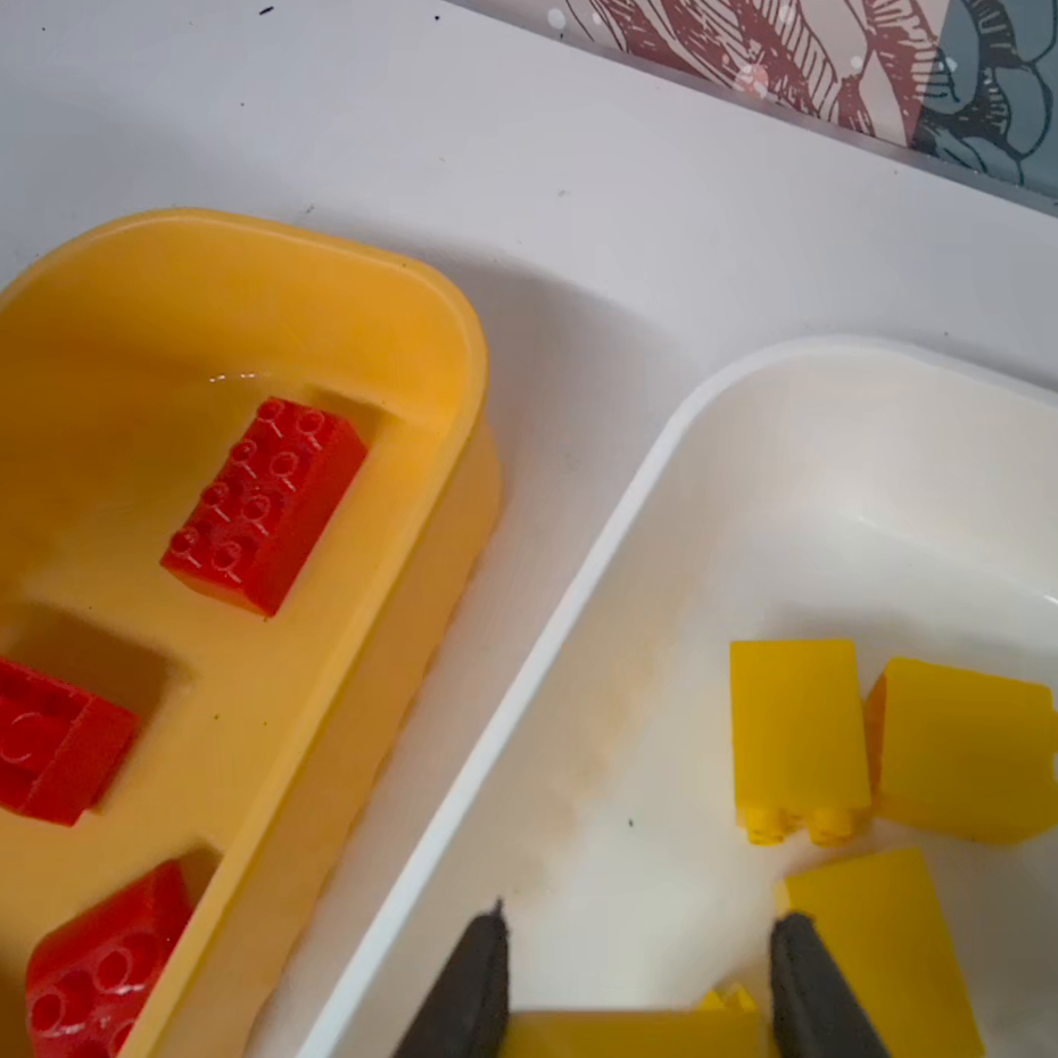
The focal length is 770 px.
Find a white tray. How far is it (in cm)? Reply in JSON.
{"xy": [875, 494], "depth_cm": 23.3}
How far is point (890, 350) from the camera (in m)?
0.199
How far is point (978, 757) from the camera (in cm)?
18.1
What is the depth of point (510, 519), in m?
0.262
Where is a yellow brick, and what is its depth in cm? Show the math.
Pixel: (792, 684)
Edge pixels: (732, 746), (863, 741)
Span in the image = sqrt((863 - 732)**2 + (746 - 741)**2) = 131 px
Actual span ~ 3.1 cm
Distance from the camera = focal length * actual span / span in the image = 770 * 3.1 / 131 = 18.2 cm
